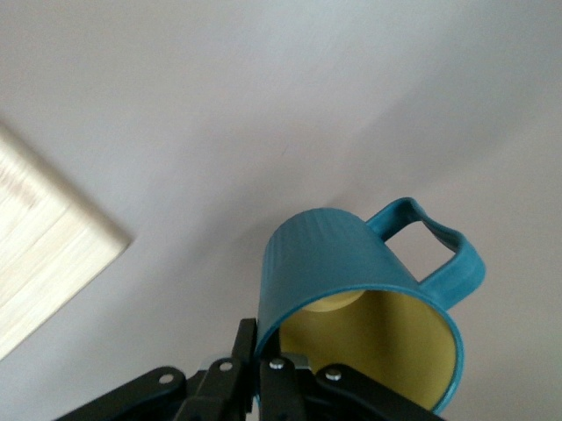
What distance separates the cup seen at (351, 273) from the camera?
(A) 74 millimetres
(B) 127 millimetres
B
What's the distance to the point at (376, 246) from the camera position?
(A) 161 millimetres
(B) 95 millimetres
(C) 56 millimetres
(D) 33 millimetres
A
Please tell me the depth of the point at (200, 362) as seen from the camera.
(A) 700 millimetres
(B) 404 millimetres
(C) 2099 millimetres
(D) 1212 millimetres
B
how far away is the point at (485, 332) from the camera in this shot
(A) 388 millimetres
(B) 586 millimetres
A
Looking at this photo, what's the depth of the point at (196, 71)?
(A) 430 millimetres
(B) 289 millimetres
B
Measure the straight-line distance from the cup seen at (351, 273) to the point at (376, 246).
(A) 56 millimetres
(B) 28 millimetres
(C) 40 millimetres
C
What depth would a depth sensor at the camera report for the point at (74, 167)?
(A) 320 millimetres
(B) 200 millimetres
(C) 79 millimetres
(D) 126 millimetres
A
